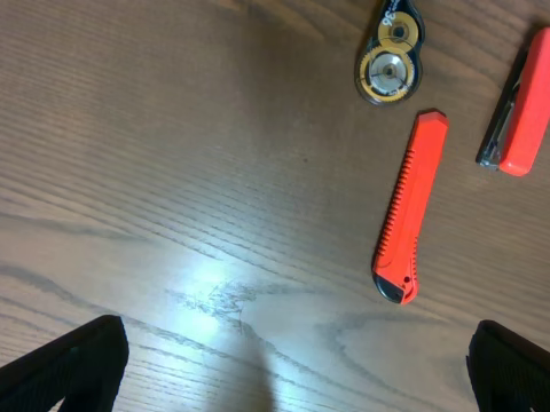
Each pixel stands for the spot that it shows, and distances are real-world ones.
Straight-line distance, the point at 339,39 to the point at 219,160?
125 mm
The point at 490,110 is how far from the camera?
276 mm
Depth of the point at 34,393 from the viewer?
66 mm
If you stretched a string from the point at 490,110 straight to the point at 447,32, how long would it be?
68 mm
How far apart are the point at 513,393 and the point at 325,337 in real space, point to point?
238 mm
Tell me which of the point at 219,160 and the point at 513,393 sits nearer to the lens.
The point at 513,393
The point at 447,32 — depth?
268 mm
